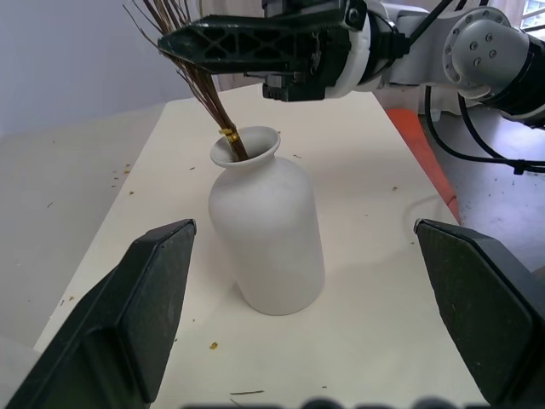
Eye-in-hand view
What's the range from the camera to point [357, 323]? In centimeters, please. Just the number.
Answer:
25.3
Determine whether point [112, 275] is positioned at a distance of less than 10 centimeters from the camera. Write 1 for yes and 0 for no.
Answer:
1
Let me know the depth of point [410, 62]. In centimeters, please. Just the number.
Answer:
24.0
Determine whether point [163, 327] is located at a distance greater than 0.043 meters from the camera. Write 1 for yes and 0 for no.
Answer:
1
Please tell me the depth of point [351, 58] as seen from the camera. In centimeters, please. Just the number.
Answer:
19.5
